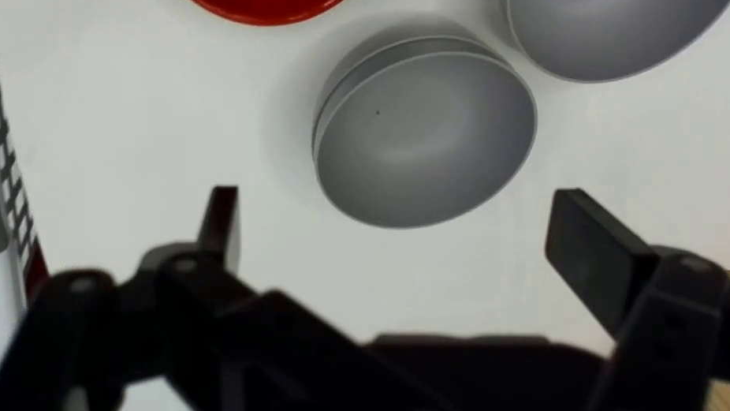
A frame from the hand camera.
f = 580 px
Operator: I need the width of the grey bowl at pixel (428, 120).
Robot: 0.169 metres
